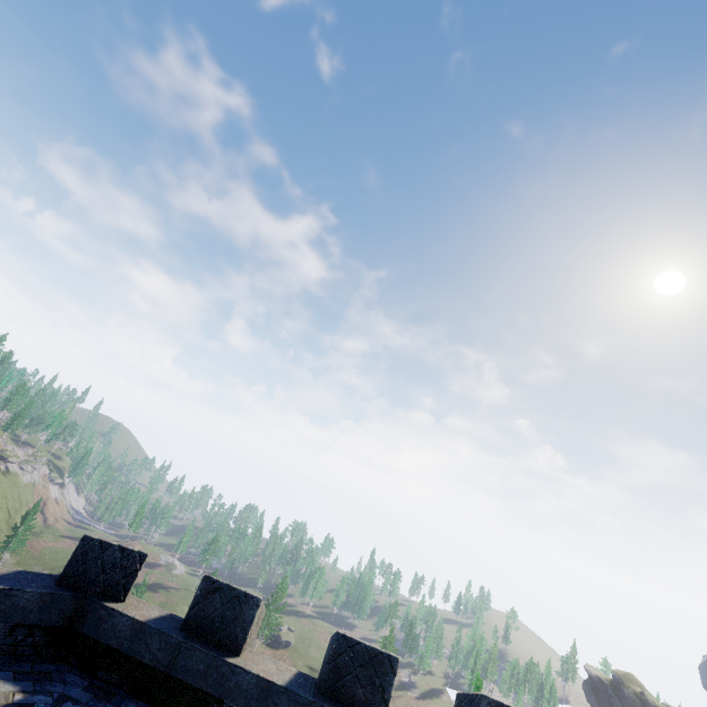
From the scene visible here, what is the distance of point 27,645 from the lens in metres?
6.67

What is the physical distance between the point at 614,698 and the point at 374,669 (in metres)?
106

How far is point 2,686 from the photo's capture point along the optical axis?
583cm

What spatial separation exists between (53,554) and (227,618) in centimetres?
10401

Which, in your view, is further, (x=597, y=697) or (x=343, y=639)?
(x=597, y=697)

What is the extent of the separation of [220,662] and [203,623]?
0.80m

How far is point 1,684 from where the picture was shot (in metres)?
5.85

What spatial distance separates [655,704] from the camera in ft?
231

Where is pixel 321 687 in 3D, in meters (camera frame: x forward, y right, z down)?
(6.98, -0.61, 6.44)

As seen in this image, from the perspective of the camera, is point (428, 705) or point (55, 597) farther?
point (428, 705)

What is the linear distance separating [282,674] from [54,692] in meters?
3.80

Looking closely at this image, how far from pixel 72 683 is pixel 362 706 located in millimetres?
5234

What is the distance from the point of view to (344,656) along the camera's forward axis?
7164 mm

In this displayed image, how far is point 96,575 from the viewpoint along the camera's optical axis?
24.5ft

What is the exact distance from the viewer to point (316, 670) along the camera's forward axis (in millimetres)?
77905

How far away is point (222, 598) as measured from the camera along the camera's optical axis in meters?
7.52

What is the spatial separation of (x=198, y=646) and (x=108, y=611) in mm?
1947

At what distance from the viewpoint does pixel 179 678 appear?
6.77 meters

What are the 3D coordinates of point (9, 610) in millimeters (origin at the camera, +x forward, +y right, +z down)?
(6517, -6164, 4614)

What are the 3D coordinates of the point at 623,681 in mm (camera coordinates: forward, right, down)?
(74979, 56202, 68322)

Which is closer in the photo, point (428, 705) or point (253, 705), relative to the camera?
point (253, 705)
